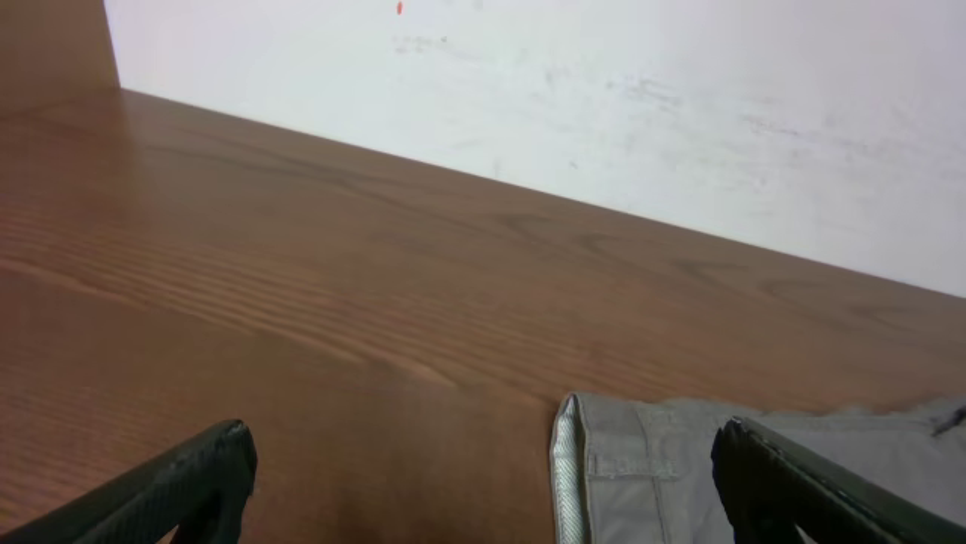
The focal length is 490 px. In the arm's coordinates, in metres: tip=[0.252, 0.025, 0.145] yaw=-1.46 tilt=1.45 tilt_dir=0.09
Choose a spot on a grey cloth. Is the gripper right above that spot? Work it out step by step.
Grey cloth: at (636, 493)
Spot straight below the gripper: below the picture
Offset right in the picture ≈ 0.119 m
Offset up in the picture ≈ 0.099 m
Picture right, in the arm's axes = (cos(yaw), sin(yaw)) = (cos(-1.46), sin(-1.46)) = (0.111, -0.994)
Picture up, in the arm's axes = (-sin(yaw), cos(yaw)) = (0.994, 0.111)
Move = offset right × picture right + offset up × picture up = 0.119 × (0.111, -0.994) + 0.099 × (0.994, 0.111) = (0.112, -0.107) m
Target = tip + move = (0.252, 0.025) + (0.112, -0.107) = (0.364, -0.082) m
Distance to move = √(0.112² + (-0.107)²) = 0.155 m
Lined up (within 0.02 m)? 0.155 ≥ 0.02, so no
